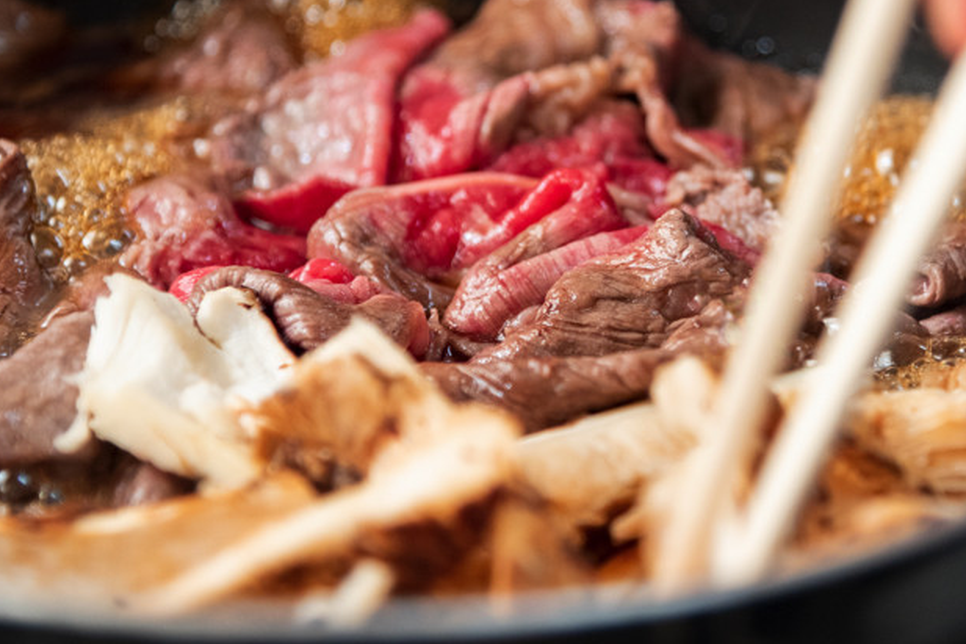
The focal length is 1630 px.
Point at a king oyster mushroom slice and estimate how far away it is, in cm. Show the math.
Location: (179, 381)
Edge pixels: (88, 359), (266, 397)
Span in the image = sqrt((266 - 88)^2 + (397 - 359)^2) = 182 px
Real span: about 3.5 cm
Depth = focal length * real span / span in the image = 1630 * 3.5 / 182 = 31.3 cm
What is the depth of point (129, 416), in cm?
30.1
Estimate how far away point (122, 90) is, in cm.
51.5
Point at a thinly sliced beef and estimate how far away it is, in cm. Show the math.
Location: (603, 326)
Edge pixels: (453, 395), (725, 251)
Span in the image = sqrt((725 - 453)^2 + (395 - 251)^2) = 308 px
Real span: about 6.9 cm
Depth = focal length * real span / span in the image = 1630 * 6.9 / 308 = 36.5 cm
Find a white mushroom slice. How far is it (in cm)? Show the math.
Location: (378, 445)
Edge pixels: (149, 608), (475, 405)
Span in the image = sqrt((475 - 149)^2 + (608 - 405)^2) = 384 px
Real span: about 6.2 cm
Depth = focal length * real span / span in the image = 1630 * 6.2 / 384 = 26.3 cm
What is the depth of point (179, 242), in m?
0.413
